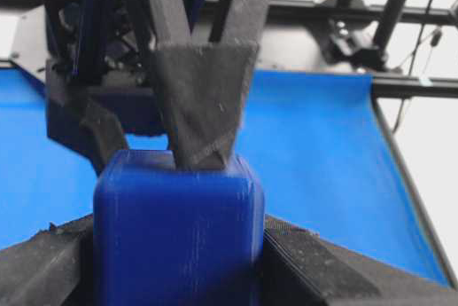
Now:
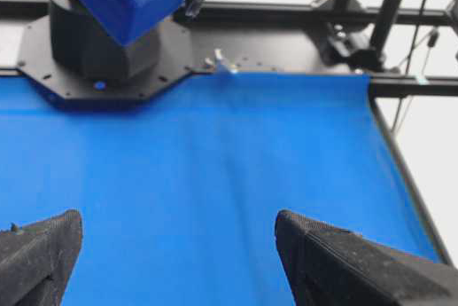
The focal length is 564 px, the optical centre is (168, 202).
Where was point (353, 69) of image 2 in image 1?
[354, 68]
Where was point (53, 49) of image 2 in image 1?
[48, 41]
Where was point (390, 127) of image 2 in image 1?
[391, 127]
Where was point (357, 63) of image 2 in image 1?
[359, 62]
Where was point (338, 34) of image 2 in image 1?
[341, 31]
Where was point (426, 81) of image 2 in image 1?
[429, 82]
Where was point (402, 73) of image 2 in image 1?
[405, 73]
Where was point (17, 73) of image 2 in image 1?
[10, 65]
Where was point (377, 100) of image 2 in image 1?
[379, 100]
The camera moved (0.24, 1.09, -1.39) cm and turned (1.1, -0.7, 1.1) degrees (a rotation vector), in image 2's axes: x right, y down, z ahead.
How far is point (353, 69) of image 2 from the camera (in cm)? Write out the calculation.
Match in image 1: (354, 68)
Lens distortion: small
With the camera's turn undone = (354, 68) rotated by (-1.1, 0.7, -1.1) degrees = (358, 75)
Parallax in y = 75 - 69 = 6 px, too small to triangulate
Depth ≈ 70.2 cm
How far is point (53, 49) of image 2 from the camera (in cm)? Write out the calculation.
Match in image 1: (48, 41)
Lens distortion: small
With the camera's turn undone = (48, 41) rotated by (-1.1, 0.7, -1.1) degrees = (53, 55)
Parallax in y = 55 - 49 = 6 px, too small to triangulate
Depth ≈ 62.4 cm
